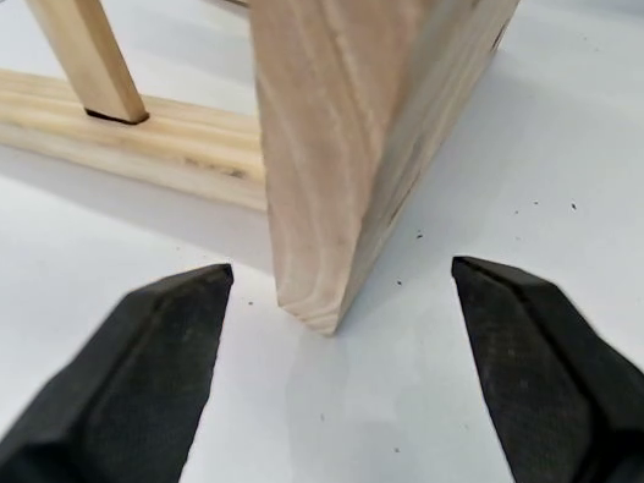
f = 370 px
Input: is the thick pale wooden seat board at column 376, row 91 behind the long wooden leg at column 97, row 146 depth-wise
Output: No
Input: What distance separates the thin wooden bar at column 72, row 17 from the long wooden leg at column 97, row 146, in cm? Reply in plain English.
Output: Taking depth into account, the thin wooden bar at column 72, row 17 and the long wooden leg at column 97, row 146 are 5.0 cm apart.
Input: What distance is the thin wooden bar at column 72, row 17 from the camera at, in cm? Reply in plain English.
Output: The estimated depth of the thin wooden bar at column 72, row 17 from the camera is 14.0 cm.
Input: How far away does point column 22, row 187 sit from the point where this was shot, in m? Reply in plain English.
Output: Measured from the camera, point column 22, row 187 is 0.183 m away.
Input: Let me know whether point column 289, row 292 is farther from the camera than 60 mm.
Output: Yes
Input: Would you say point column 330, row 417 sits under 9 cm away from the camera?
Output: No
